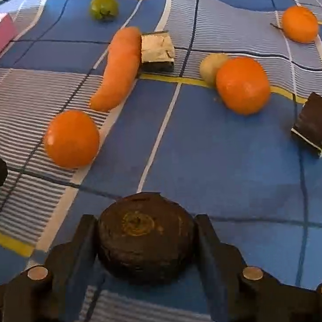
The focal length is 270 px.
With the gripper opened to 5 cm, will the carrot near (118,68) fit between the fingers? Yes.
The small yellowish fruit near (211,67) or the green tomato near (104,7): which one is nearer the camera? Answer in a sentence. Looking at the small yellowish fruit near (211,67) and the green tomato near (104,7), the camera sits closer to the small yellowish fruit.
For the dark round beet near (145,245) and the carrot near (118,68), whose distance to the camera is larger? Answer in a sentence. Depth comparison of the dark round beet near (145,245) and the carrot near (118,68): the farther is the carrot.
